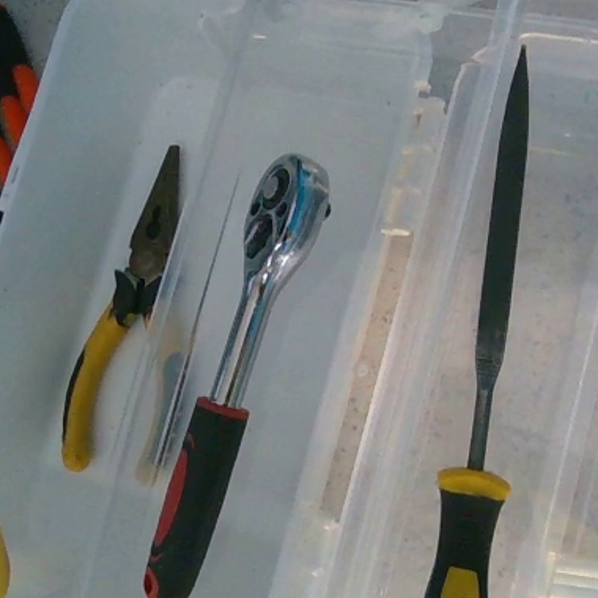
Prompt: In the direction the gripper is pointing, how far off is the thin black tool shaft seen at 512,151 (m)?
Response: 0.098

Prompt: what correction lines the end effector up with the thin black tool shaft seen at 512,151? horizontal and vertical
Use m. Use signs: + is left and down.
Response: [-0.055, -0.039]

